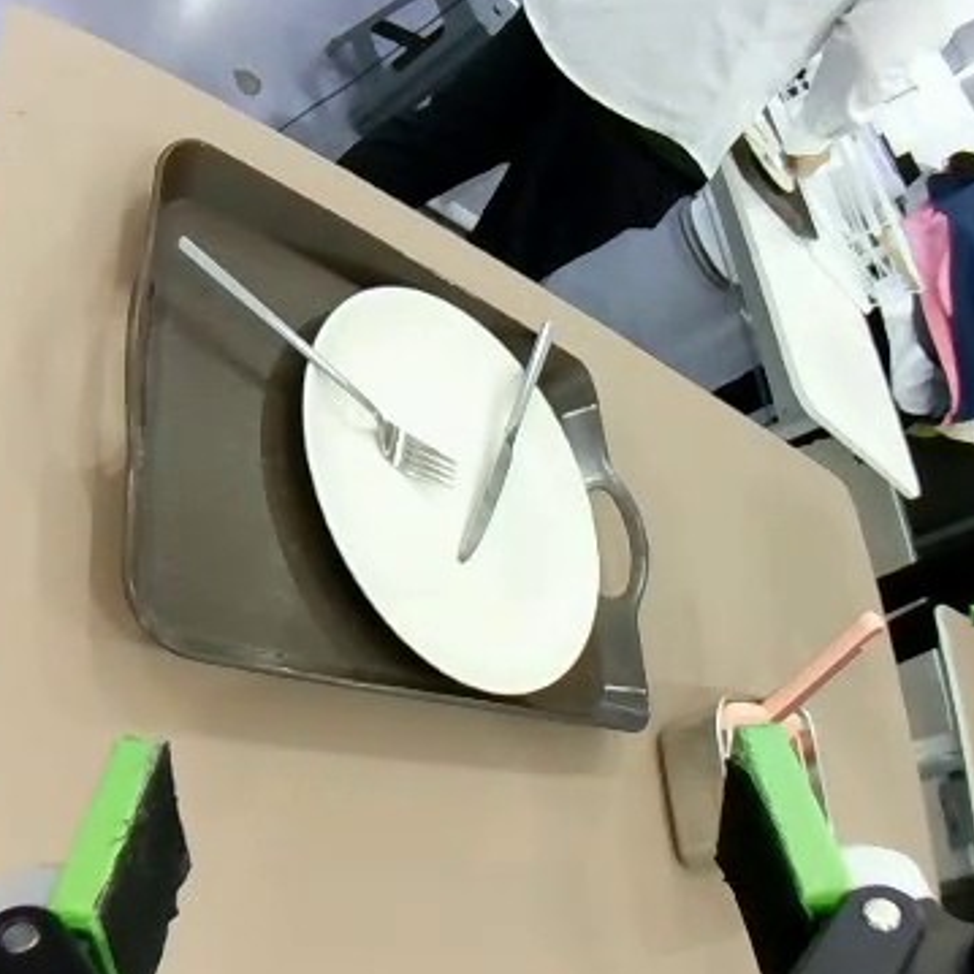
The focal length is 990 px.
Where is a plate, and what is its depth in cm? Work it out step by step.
Location: (503, 619)
Edges: (365, 291), (536, 690)
Apparent span = √((536 - 365)² + (690 - 291)²) = 434 px
True span ≈ 25.2 cm
Distance = focal length × true span / apparent span = 990 × 25.2 / 434 = 57.5 cm
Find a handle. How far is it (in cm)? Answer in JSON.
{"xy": [237, 291], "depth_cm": 48.2}
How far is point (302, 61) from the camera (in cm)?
216.4
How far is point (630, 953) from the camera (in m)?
0.57
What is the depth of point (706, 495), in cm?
89.0
